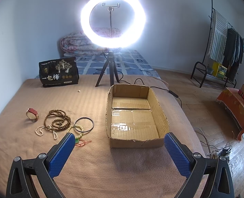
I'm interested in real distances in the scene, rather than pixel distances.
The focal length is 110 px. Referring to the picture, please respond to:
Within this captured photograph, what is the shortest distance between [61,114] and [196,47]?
2.274 m

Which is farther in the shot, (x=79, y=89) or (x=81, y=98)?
(x=79, y=89)

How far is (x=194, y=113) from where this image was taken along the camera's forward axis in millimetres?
887

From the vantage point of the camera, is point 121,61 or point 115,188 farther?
point 121,61

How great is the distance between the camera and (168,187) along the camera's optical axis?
17.9cm

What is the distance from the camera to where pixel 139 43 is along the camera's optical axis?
150.5 cm

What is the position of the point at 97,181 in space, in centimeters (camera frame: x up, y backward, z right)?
(-19.8, -19.1, -5.8)

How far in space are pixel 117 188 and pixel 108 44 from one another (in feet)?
1.599

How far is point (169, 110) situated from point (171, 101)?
0.075 m

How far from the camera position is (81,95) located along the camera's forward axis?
46.2cm

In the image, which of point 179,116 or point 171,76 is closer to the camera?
point 179,116

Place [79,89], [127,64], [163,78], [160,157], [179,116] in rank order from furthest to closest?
[163,78] > [127,64] > [79,89] > [179,116] > [160,157]

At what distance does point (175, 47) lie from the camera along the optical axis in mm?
1532

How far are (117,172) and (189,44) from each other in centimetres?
214.1

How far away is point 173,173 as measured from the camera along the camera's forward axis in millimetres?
209

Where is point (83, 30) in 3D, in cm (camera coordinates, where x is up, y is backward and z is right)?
(29.1, -35.5, -15.8)

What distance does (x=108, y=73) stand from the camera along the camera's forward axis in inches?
27.64

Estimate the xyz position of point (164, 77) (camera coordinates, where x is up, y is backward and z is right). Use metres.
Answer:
(0.330, -1.501, 0.655)

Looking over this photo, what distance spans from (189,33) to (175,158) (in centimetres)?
212.0

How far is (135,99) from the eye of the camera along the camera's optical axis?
1.486 ft

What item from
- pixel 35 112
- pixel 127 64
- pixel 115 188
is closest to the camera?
pixel 115 188

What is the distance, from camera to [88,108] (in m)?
0.398

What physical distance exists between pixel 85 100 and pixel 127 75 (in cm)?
33.0
